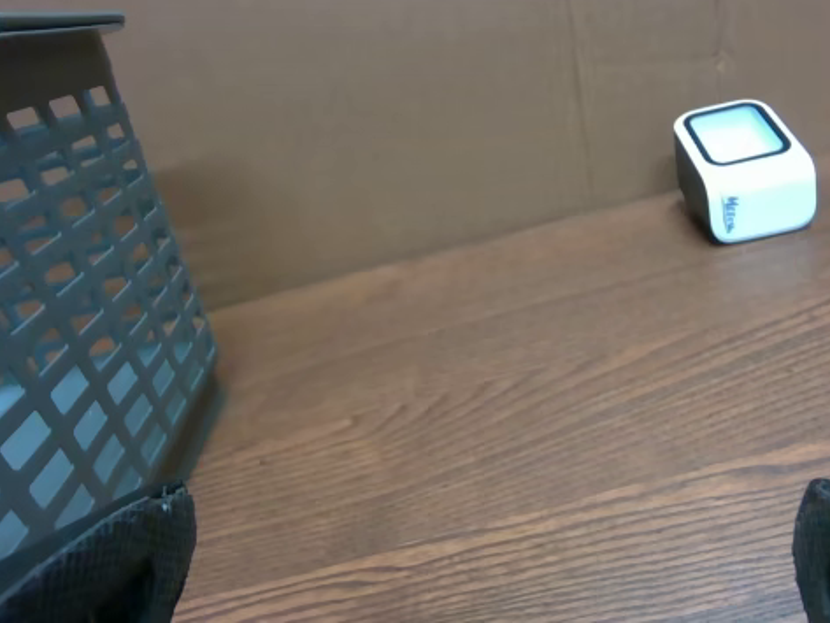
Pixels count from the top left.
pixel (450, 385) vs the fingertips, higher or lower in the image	higher
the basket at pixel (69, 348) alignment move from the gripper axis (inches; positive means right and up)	[-8.2, -2.7]
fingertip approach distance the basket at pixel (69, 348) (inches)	6.8
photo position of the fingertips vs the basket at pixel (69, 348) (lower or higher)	lower
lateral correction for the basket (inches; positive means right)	-8.2
